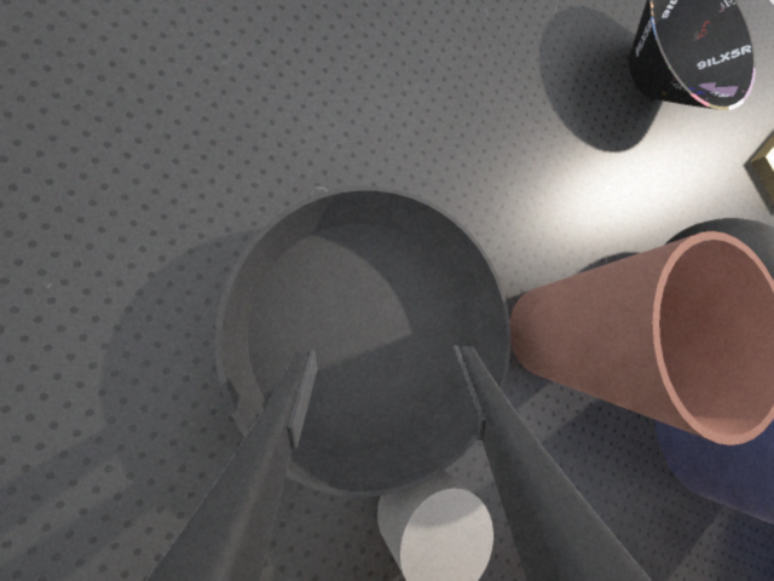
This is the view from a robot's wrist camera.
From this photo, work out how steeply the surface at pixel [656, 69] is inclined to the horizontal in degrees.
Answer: 51 degrees.
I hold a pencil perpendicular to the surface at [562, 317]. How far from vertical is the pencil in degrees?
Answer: 82 degrees.
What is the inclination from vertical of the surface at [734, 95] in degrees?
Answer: 39 degrees.
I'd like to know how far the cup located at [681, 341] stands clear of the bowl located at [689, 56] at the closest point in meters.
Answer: 0.136 m.
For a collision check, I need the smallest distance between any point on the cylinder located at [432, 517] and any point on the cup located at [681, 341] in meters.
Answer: 0.067 m.
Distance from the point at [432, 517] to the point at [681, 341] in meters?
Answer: 0.141 m.
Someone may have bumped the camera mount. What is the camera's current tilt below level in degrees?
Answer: 71 degrees.
